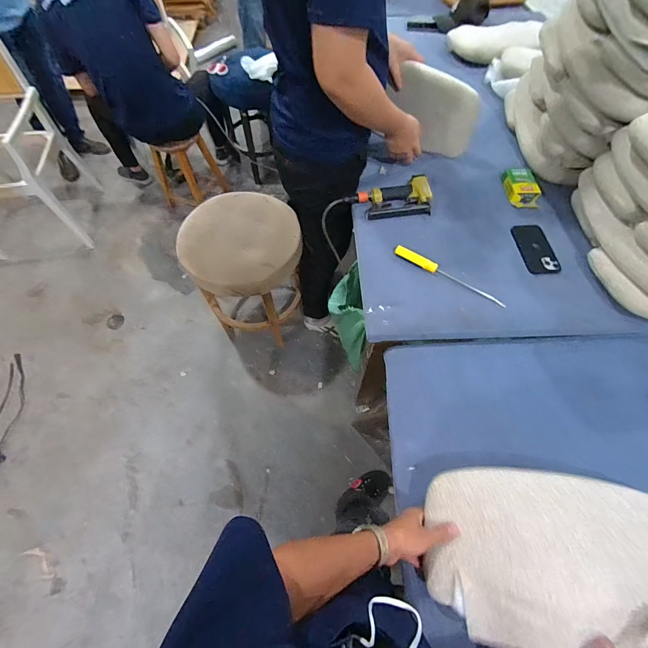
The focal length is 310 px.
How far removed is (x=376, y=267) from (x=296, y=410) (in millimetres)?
868

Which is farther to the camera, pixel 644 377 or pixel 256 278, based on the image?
pixel 256 278

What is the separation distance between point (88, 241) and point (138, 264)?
373mm

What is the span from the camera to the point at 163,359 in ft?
5.09

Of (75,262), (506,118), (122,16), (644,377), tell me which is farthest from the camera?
(75,262)

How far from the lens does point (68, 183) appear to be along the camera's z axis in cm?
215.5

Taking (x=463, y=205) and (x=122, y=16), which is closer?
(x=463, y=205)

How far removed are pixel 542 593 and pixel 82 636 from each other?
1.48m

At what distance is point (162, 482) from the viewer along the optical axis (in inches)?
51.26

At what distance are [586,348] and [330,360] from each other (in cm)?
99.4

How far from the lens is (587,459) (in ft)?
2.10

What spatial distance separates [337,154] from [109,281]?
59.65 inches

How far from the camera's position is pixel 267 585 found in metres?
0.27

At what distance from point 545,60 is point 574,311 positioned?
0.76m

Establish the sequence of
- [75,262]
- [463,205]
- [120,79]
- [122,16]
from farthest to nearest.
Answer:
1. [75,262]
2. [120,79]
3. [122,16]
4. [463,205]

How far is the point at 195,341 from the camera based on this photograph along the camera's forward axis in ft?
5.19

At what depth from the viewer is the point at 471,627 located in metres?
0.47

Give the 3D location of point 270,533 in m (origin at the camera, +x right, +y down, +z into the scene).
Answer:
(-0.202, 0.788, 1.177)

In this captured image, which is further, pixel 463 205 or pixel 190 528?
pixel 190 528

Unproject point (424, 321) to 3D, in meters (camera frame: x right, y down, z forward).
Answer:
(0.244, -0.006, 0.760)

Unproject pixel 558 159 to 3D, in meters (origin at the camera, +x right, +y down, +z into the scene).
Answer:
(0.714, -0.499, 0.951)

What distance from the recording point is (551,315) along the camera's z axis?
782 mm

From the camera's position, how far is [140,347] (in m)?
1.59
